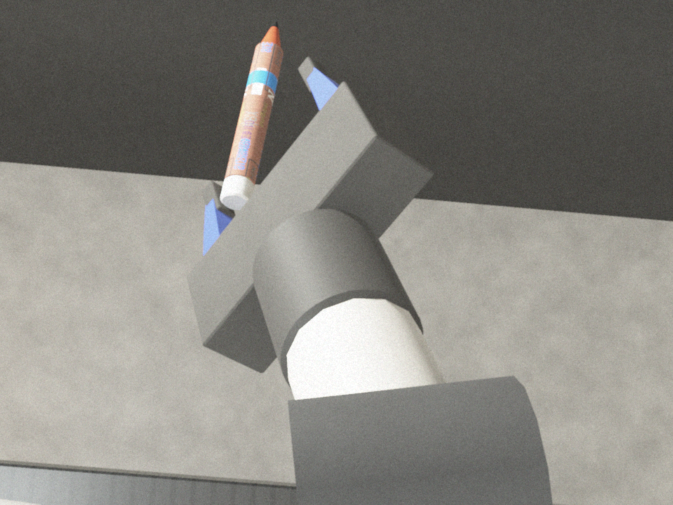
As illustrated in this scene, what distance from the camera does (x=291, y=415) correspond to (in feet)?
1.059

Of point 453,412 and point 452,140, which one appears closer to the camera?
point 453,412

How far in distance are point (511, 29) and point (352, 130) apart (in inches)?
16.91

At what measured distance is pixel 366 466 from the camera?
308 millimetres

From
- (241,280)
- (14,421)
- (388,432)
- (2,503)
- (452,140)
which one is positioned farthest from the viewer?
(14,421)

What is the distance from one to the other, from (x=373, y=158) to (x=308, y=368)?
0.097 meters

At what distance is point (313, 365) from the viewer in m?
0.365

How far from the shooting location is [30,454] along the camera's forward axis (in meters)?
1.552

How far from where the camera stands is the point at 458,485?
12.06 inches

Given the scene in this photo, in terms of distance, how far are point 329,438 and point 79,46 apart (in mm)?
732

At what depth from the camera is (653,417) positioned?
159.7cm

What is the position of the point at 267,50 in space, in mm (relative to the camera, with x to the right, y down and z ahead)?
(-36, -105, 566)

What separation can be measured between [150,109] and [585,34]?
534mm

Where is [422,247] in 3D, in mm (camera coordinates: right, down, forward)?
(126, -8, 1609)

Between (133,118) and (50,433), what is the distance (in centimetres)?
54.9

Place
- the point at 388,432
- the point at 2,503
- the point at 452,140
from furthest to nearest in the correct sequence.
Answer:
the point at 452,140 → the point at 2,503 → the point at 388,432

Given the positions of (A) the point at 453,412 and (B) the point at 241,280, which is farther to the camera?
(B) the point at 241,280

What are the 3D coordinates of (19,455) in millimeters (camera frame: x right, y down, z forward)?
(-449, 288, 1551)

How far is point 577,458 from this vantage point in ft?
5.202

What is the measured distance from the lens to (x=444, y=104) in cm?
106.5

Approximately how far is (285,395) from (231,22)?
80.9 cm

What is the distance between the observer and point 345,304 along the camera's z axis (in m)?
0.378
